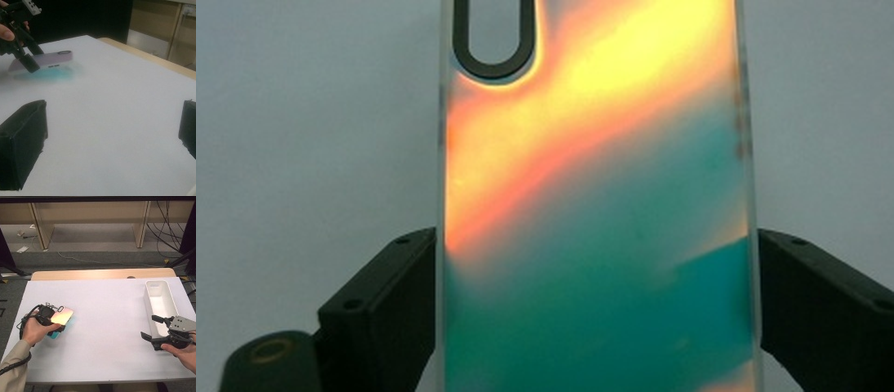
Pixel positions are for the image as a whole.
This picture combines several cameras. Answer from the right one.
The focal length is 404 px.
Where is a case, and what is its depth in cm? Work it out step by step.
Pixel: (595, 233)
Edges: (442, 222), (753, 222)
Apparent size = 753 - 442 = 311 px
Real size ≈ 6.3 cm
Distance from the camera = focal length · real size / apparent size = 404 · 6.3 / 311 = 8.2 cm
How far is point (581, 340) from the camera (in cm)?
8.0
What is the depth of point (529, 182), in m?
0.080
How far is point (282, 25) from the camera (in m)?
0.140
